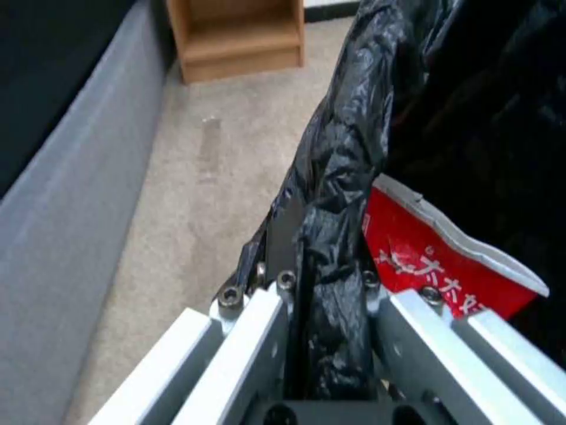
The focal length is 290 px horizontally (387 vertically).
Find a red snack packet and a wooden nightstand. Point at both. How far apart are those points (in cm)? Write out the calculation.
Red snack packet: pixel (448, 265), depth ≈ 22.9 cm
Wooden nightstand: pixel (236, 36), depth ≈ 96.2 cm
Gap across the image ≈ 55.0 cm
Depth gap = 96.2 - 22.9 = 73.3 cm
Distance = √(gap across the image² + depth gap²) = √(55.0² + 73.3²) = 91.6 cm
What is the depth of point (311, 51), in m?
1.020
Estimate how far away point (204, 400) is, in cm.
6.0
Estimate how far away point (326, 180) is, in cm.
10.5
